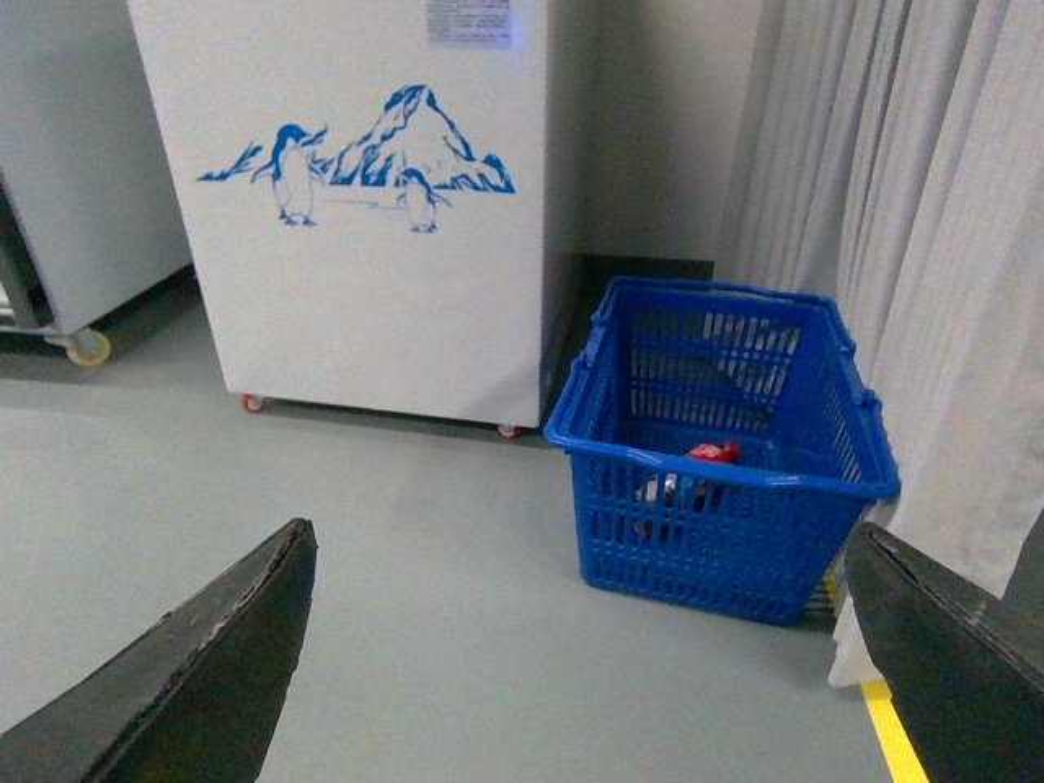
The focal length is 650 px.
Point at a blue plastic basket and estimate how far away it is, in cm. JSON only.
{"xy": [664, 537], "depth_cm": 73.5}
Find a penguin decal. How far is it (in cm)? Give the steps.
Location: (291, 172)
Edge pixels: (281, 219), (296, 125)
Apparent size = √((296 - 281)² + (219 - 125)²) = 95 px
Real size ≈ 12.9 cm
Depth = focal length · real size / apparent size = 650 · 12.9 / 95 = 88.3 cm
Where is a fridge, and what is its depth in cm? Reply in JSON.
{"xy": [376, 155], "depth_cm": 81.2}
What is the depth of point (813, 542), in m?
0.676
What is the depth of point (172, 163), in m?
0.866
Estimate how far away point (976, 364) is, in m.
0.499
